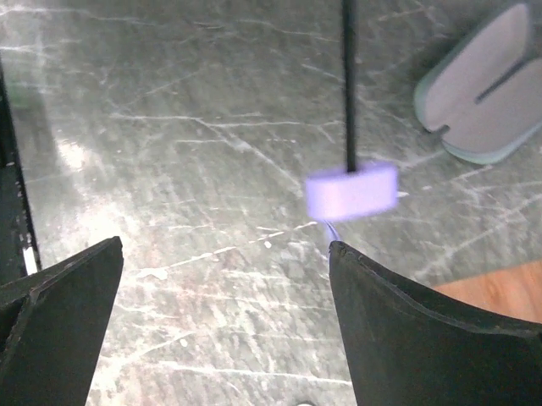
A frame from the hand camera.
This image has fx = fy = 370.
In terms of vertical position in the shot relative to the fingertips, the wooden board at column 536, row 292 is further down.
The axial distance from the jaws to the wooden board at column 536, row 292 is 4 inches.
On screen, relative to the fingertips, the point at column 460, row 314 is lower.
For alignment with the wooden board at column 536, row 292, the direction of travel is right.
